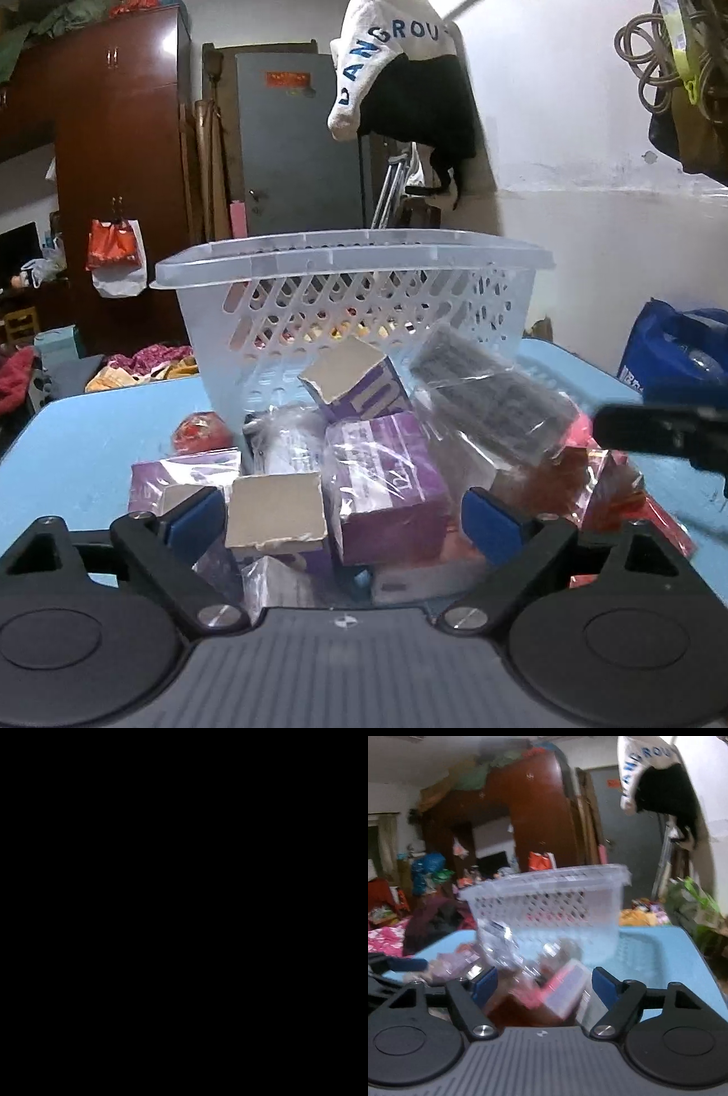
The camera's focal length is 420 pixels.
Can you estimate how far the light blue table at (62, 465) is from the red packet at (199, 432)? 13.7 centimetres.
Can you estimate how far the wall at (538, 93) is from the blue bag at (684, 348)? 76.1 centimetres.
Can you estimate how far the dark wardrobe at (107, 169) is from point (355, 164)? 156.7 centimetres.
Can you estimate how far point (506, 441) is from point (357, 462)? 5.8 centimetres.
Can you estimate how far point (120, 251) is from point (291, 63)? 161.2 centimetres.
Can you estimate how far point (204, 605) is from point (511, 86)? 133.9 centimetres.
